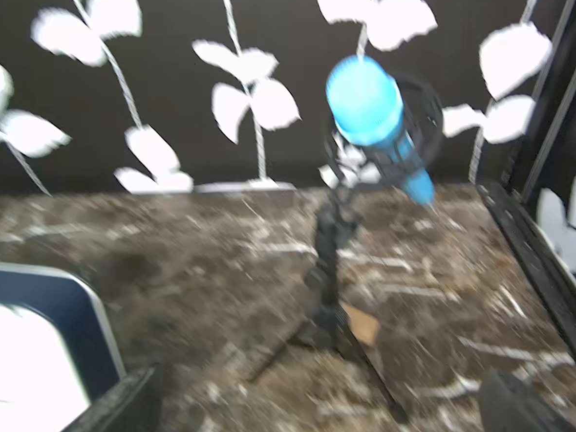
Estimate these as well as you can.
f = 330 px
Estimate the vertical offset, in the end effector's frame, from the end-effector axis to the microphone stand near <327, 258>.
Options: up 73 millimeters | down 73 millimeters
down 73 millimeters
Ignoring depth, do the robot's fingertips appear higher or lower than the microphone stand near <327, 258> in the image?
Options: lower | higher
lower
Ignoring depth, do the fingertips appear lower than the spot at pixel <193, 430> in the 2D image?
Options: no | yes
no
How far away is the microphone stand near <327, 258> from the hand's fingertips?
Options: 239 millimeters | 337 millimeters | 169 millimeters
169 millimeters
